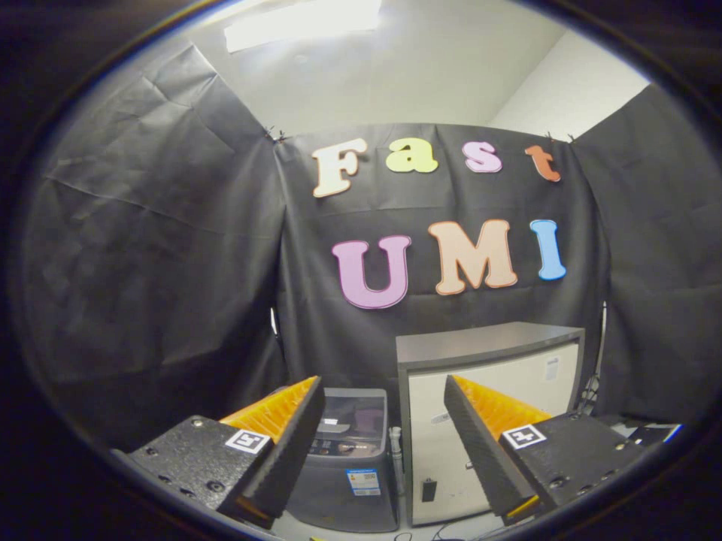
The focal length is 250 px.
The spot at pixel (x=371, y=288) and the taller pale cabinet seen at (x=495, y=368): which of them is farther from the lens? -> The spot at pixel (x=371, y=288)
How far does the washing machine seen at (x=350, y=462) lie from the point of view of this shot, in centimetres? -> 35.3 cm
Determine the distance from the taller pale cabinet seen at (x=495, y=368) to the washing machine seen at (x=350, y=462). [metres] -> 0.367 m
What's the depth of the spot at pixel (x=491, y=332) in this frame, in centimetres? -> 53.2 cm
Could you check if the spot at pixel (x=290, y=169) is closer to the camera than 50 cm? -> No
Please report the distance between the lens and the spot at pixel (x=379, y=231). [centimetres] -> 92.2 cm
